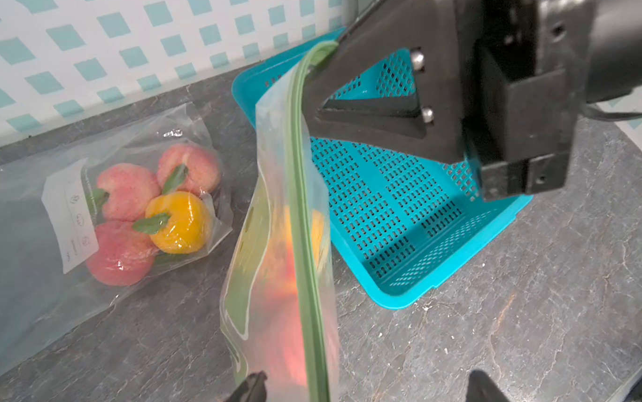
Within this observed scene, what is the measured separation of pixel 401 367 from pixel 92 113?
61.2cm

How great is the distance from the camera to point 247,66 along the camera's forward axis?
23.84 inches

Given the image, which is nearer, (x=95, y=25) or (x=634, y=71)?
(x=634, y=71)

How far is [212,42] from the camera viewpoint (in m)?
0.587

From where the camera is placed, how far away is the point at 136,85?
0.585m

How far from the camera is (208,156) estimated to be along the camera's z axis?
44.9 centimetres

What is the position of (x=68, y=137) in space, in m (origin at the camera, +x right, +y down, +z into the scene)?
(-0.366, -0.086, 0.528)

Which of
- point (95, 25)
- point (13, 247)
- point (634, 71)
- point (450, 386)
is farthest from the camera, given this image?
point (95, 25)

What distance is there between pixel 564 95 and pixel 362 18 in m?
0.075

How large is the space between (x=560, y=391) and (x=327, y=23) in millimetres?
711

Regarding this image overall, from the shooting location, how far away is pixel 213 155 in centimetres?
45.5

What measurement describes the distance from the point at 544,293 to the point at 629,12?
440mm

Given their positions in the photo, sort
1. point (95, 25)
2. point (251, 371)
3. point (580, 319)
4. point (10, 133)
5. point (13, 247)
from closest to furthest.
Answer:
point (251, 371), point (580, 319), point (13, 247), point (95, 25), point (10, 133)

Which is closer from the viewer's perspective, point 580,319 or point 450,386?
point 450,386

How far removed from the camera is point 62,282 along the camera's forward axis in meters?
0.431

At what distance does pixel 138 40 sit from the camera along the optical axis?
534mm

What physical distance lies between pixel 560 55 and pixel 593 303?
0.503 meters

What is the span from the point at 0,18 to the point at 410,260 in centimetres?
58.3

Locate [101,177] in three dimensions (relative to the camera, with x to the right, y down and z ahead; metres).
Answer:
(-0.260, -0.025, 0.424)

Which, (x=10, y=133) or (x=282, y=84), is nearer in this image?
(x=282, y=84)

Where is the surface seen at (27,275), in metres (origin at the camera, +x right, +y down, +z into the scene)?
(-0.353, 0.087, 0.437)

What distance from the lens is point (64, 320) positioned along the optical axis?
410mm

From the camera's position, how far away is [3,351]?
39.6 centimetres
